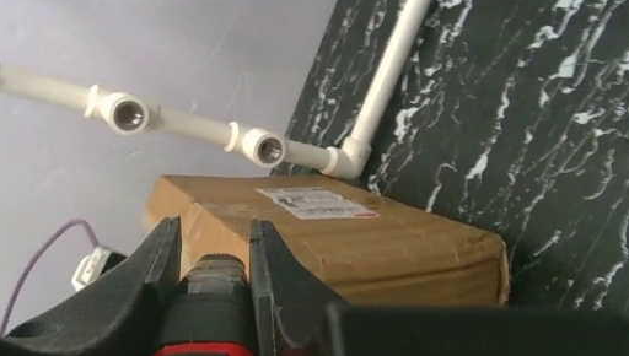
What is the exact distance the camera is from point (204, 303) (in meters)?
0.10

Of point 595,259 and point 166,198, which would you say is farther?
point 166,198

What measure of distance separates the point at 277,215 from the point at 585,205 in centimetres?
22.9

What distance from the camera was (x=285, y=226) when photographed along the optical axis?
40.3 cm

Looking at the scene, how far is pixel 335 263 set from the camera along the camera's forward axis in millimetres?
345

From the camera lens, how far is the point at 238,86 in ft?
2.75

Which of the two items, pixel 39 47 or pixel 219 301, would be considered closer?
pixel 219 301

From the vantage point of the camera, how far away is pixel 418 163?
1.892 feet

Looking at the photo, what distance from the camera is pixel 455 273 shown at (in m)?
0.39

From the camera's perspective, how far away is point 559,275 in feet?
1.39

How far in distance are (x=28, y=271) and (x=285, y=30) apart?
1.839ft

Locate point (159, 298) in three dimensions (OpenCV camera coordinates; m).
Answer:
(-0.030, 0.024, 0.101)

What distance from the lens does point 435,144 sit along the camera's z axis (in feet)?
1.85

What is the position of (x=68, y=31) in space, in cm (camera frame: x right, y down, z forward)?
(-34.4, -20.5, 70.1)

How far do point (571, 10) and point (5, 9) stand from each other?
65.7 centimetres

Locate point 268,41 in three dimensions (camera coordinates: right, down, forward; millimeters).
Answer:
(-75, -216, 833)

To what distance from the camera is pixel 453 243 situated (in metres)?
0.41

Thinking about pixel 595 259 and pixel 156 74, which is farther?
pixel 156 74

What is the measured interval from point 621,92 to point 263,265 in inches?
15.62

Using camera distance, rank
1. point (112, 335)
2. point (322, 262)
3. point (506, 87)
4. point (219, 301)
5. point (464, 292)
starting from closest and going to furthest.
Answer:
1. point (112, 335)
2. point (219, 301)
3. point (322, 262)
4. point (464, 292)
5. point (506, 87)

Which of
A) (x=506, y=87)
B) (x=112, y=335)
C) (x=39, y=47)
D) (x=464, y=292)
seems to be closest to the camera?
(x=112, y=335)

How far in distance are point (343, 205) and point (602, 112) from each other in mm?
213

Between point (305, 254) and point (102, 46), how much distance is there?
1.756ft
